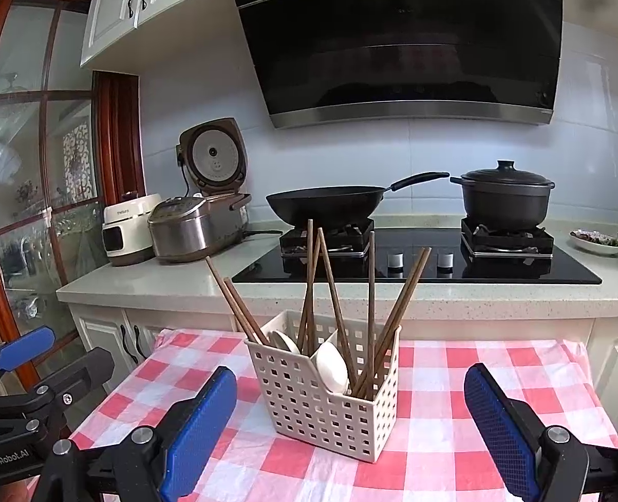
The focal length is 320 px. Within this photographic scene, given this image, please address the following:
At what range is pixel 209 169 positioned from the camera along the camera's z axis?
3.670ft

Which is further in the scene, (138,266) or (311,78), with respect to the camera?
(138,266)

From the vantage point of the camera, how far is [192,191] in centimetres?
124.5

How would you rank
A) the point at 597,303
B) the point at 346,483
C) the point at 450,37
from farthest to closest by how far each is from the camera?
the point at 450,37, the point at 597,303, the point at 346,483

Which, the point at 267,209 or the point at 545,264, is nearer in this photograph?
the point at 545,264

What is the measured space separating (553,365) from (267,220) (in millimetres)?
1037

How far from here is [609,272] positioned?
18.71 inches

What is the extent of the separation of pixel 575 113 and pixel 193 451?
1282 mm

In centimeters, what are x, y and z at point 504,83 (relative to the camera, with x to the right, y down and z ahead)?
(53.6, -50.8, 69.6)

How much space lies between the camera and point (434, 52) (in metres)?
0.704

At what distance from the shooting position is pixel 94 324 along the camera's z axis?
85.8cm

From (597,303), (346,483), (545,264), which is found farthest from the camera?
(545,264)

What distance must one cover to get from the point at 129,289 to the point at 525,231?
3.324 feet

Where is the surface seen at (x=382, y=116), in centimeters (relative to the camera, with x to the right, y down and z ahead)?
(21.3, -41.8, 89.9)

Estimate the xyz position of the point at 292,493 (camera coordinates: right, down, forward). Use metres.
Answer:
(-0.028, 0.258, 0.270)

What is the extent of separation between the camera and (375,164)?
3.369 feet

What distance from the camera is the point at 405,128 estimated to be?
3.155 ft

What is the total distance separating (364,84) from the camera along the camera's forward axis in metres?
0.833

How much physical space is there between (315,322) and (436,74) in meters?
0.782

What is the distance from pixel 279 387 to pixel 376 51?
853 millimetres

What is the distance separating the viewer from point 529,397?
1.090ft

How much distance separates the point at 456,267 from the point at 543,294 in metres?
0.194

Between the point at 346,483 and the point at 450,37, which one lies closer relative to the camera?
the point at 346,483
